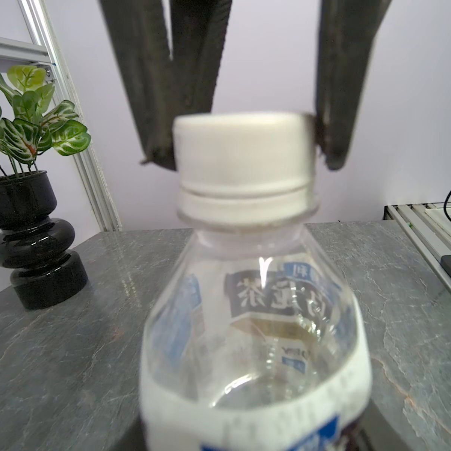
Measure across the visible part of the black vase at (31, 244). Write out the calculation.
Actual size ≈ 17.9 cm
Opposite edges: (5, 177), (55, 303)
Apparent size = √((55 − 5)² + (303 − 177)²) = 136 px
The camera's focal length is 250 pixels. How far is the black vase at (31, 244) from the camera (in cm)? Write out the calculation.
Distance from the camera = focal length × actual size ÷ apparent size = 250 × 17.9 ÷ 136 = 32.9 cm
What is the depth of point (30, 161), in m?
0.338
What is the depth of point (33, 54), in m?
0.525
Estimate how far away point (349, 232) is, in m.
0.474
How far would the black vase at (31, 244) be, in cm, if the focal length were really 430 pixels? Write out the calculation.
Distance from the camera = focal length × actual size ÷ apparent size = 430 × 17.9 ÷ 136 = 56.6 cm
